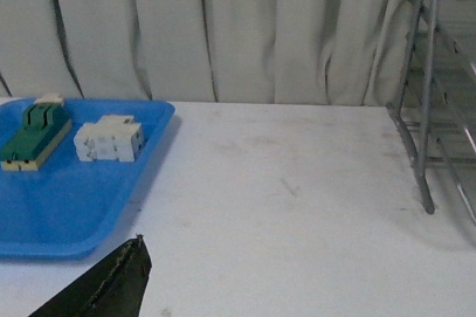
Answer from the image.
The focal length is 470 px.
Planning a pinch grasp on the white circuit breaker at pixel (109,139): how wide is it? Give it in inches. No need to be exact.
It's about 3 inches across.
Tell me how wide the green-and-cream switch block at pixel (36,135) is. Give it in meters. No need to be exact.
I'd estimate 0.06 meters.
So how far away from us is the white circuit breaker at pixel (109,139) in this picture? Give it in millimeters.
I'd say 608 millimeters.
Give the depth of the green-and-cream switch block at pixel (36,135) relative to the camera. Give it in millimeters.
I'd estimate 622 millimeters.
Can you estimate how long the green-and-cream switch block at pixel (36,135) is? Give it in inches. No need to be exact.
Somewhere around 5 inches.
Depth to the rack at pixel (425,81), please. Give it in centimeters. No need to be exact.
54 centimeters from the camera.
